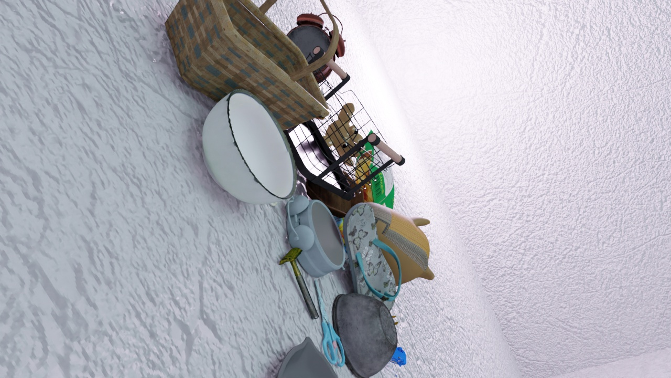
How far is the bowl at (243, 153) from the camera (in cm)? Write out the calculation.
Endpoints: (248, 92), (249, 203)
True size: about 14.5 cm
Apparent size = sqrt((249 - 248)^2 + (203 - 92)^2) = 111 px
Focal length: about 480 px
Depth = focal length * true size / apparent size = 480 * 14.5 / 111 = 62.7 cm
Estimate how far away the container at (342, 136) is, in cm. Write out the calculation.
Endpoints: (330, 60), (401, 165)
True size: about 22.4 cm
Apparent size = sqrt((401 - 330)^2 + (165 - 60)^2) = 127 px
Depth = focal length * true size / apparent size = 480 * 22.4 / 127 = 84.7 cm
